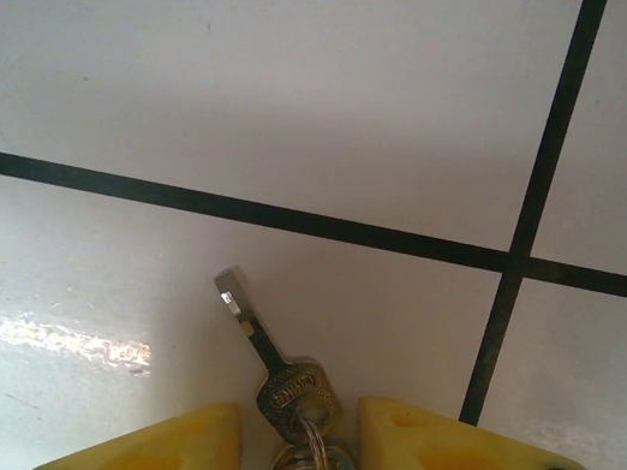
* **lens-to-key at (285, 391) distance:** 9 cm.
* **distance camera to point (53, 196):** 8 cm.
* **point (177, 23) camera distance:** 8 cm.
